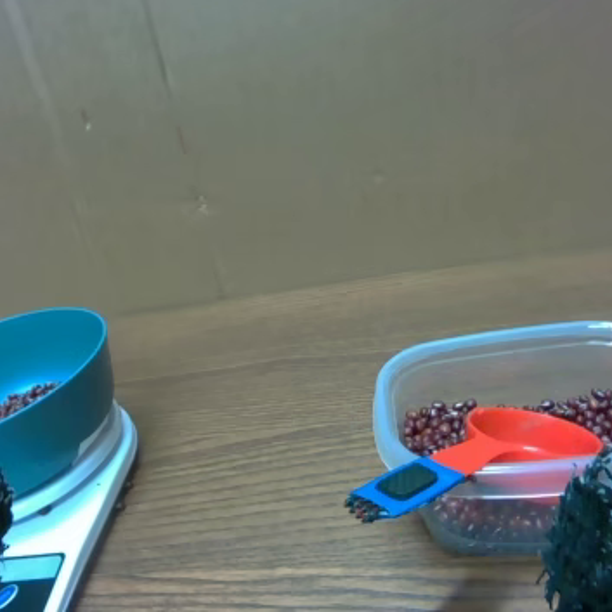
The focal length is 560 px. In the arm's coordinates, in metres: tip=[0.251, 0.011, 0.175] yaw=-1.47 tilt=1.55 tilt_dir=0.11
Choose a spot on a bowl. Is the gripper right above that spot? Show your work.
Bowl: pixel (42, 345)
Going straight down, the gripper lands: below the picture
Offset right in the picture: about -0.224 m
Offset up in the picture: about 0.313 m
Picture right, in the arm's axes = (cos(yaw), sin(yaw)) = (cos(-1.47), sin(-1.47)) = (0.101, -0.995)
Picture up, in the arm's axes = (-sin(yaw), cos(yaw)) = (0.995, 0.101)
Move = offset right * picture right + offset up * picture up = -0.224 * (0.101, -0.995) + 0.313 * (0.995, 0.101) = (0.289, 0.254) m
New position = tip + move = (0.251, 0.011) + (0.289, 0.254) = (0.540, 0.265) m
Length of the move = sqrt(0.289^2 + 0.254^2) = 0.385 m
Lined up (within 0.02 m)? 0.385 >= 0.02, so no
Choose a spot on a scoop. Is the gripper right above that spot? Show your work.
Scoop: pixel (512, 436)
Going straight down, the gripper lands: below the picture
Offset right in the picture: about 0.088 m
Offset up in the picture: about 0.155 m
Picture right, in the arm's axes = (cos(yaw), sin(yaw)) = (cos(-1.47), sin(-1.47)) = (0.101, -0.995)
Picture up, in the arm's axes = (-sin(yaw), cos(yaw)) = (0.995, 0.101)
Move = offset right * picture right + offset up * picture up = 0.088 * (0.101, -0.995) + 0.155 * (0.995, 0.101) = (0.163, -0.072) m
New position = tip + move = (0.251, 0.011) + (0.163, -0.072) = (0.414, -0.061) m
Length of the move = sqrt(0.163^2 + (-0.072)^2) = 0.178 m
Lined up (within 0.02 m)? 0.178 >= 0.02, so no
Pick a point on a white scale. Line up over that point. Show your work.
White scale: pixel (61, 515)
Going straight down, the gripper lands: below the picture
Offset right in the picture: about -0.178 m
Offset up in the picture: about 0.184 m
Picture right, in the arm's axes = (cos(yaw), sin(yaw)) = (cos(-1.47), sin(-1.47)) = (0.101, -0.995)
Picture up, in the arm's axes = (-sin(yaw), cos(yaw)) = (0.995, 0.101)
Move = offset right * picture right + offset up * picture up = -0.178 * (0.101, -0.995) + 0.184 * (0.995, 0.101) = (0.165, 0.196) m
New position = tip + move = (0.251, 0.011) + (0.165, 0.196) = (0.416, 0.207) m
Length of the move = sqrt(0.165^2 + 0.196^2) = 0.256 m
Lined up already (within 0.02 m)? 0.256 >= 0.02, so no
